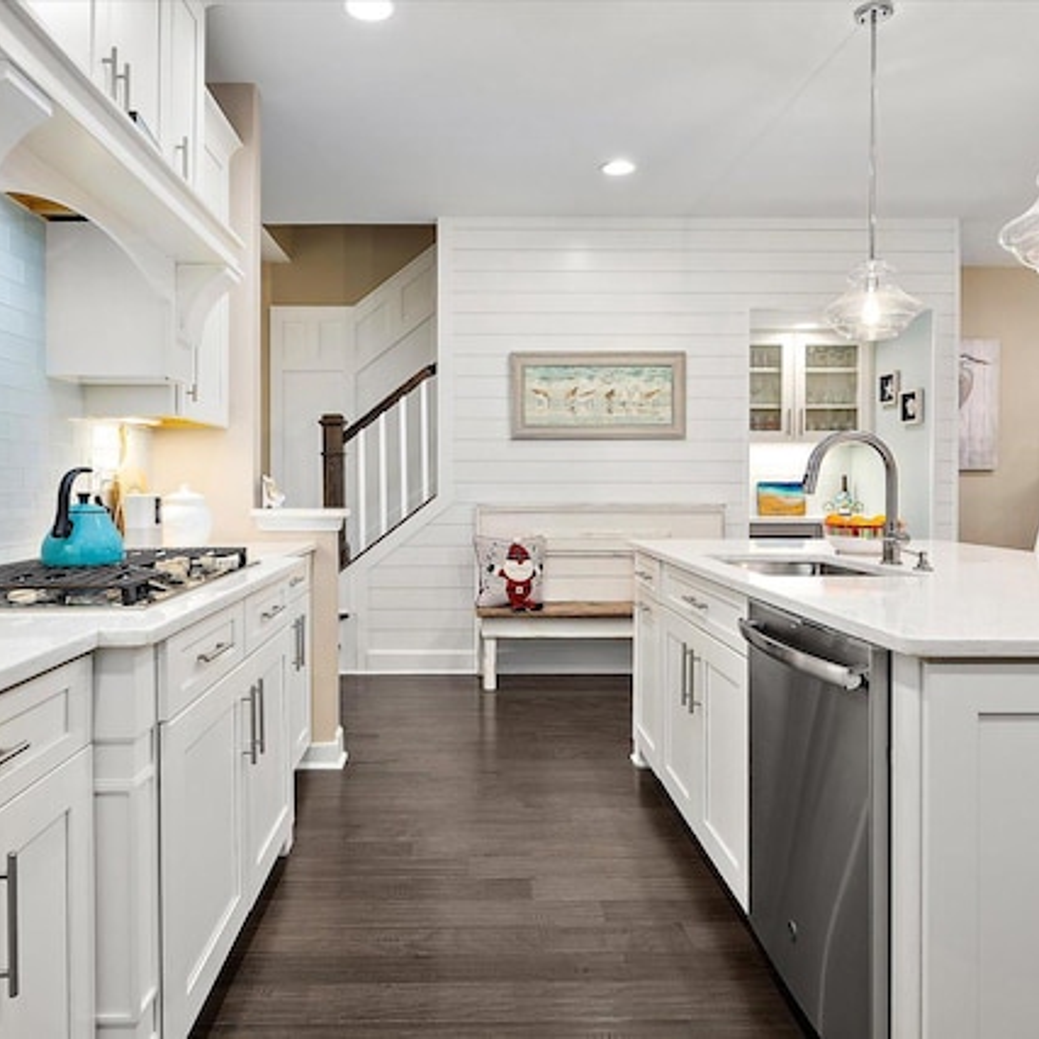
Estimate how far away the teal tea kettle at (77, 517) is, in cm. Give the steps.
Endpoints: (80, 466), (80, 568)
True size ~ 24.8 cm
Size in the image = 568 - 466 = 102 px
Focal length ~ 870 px
Distance = focal length * true size / size in the image = 870 * 24.8 / 102 = 211.5 cm
